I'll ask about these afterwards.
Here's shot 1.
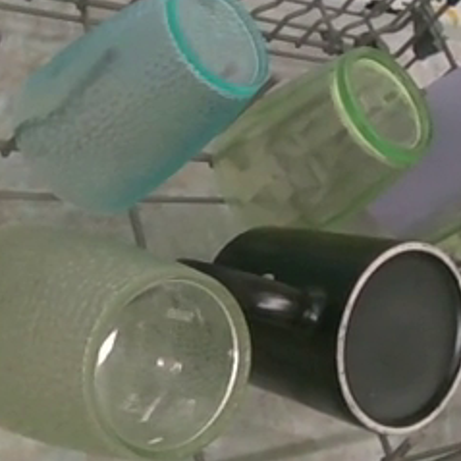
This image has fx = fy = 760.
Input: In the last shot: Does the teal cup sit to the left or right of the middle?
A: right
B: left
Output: B: left
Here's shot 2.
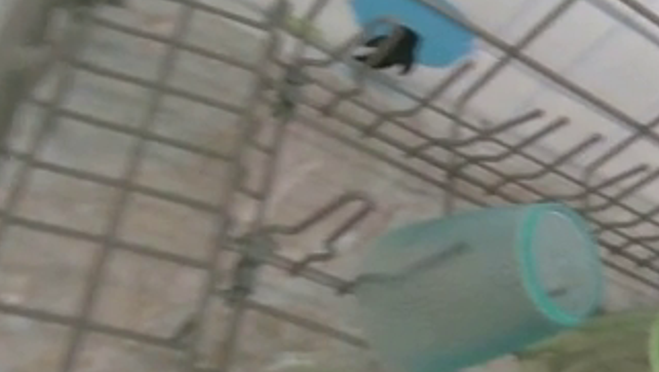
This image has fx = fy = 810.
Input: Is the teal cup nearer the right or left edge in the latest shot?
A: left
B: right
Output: B: right
